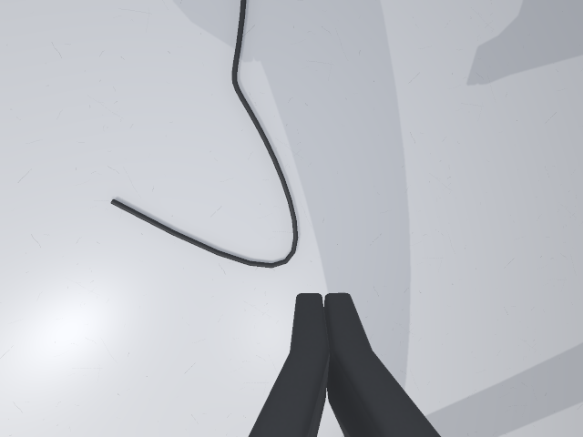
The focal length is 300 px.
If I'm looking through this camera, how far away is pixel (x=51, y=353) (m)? It's roughly 0.275 m from the lens.
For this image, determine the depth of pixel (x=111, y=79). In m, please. Looks like 0.251 m.
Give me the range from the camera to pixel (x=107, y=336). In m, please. Roughly 0.280 m.
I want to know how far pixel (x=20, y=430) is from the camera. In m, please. The camera is 0.280 m from pixel (x=20, y=430).
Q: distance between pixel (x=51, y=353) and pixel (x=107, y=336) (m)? 0.051 m or so.
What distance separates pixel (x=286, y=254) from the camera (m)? It's 0.294 m away.
